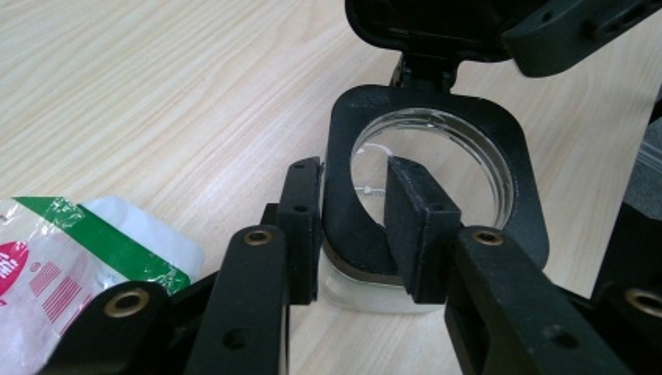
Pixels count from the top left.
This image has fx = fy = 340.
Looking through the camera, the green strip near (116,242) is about 128 mm away.
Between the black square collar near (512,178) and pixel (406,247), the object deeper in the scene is the black square collar near (512,178).
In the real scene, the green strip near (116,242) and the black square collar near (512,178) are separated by 147 mm, point to point.
